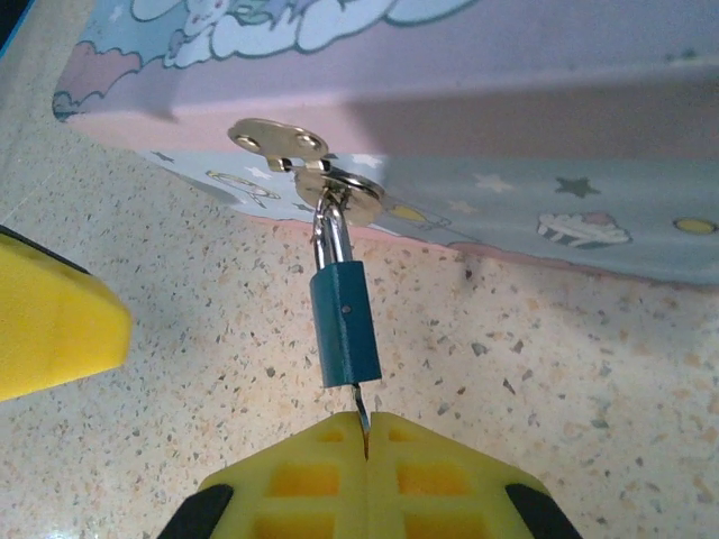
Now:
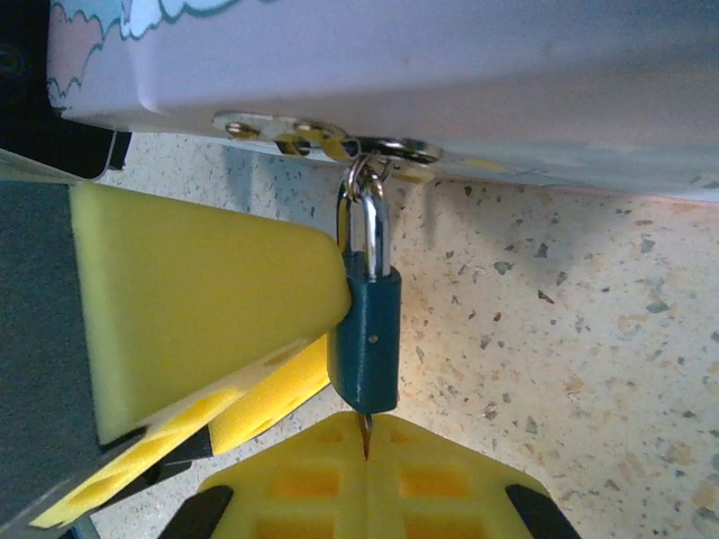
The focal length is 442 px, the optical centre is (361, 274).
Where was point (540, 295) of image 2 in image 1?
[505, 384]
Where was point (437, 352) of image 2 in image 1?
[395, 405]
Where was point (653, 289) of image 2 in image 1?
[600, 408]
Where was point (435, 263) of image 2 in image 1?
[418, 325]
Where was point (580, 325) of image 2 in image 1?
[532, 419]
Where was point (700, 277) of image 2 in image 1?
[639, 410]
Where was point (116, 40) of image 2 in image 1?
moved
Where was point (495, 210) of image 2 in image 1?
[487, 299]
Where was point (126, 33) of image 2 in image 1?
moved
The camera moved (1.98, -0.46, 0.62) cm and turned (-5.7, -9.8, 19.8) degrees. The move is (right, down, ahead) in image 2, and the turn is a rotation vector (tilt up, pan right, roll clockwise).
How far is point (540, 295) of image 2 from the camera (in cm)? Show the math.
Same point in image 1: (505, 384)
Lens distortion: small
With the camera's turn undone = (505, 384) rotated by (5.7, 9.8, -19.8) degrees = (614, 274)
Shift in x = 614 - 540 = 74 px
Pixels from centre = 614 - 361 = 253 px
Depth = (focal length × move right - pixels from centre × move ahead) / shift = (442 × 1.98 - 253 × 0.62) / 74 = (875.16 - 156.86) / 74 = 718.3 / 74 = 9.7 cm
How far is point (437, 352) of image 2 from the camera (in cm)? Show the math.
Same point in image 1: (395, 405)
Lens distortion: small
With the camera's turn undone = (395, 405) rotated by (5.7, 9.8, -19.8) degrees = (506, 331)
Shift in x = 506 - 437 = 69 px
Pixels from centre = 506 - 361 = 145 px
Depth = (focal length × move right - pixels from centre × move ahead) / shift = (442 × 1.98 - 145 × 0.62) / 69 = (875.16 - 89.9) / 69 = 785.26 / 69 = 11.4 cm
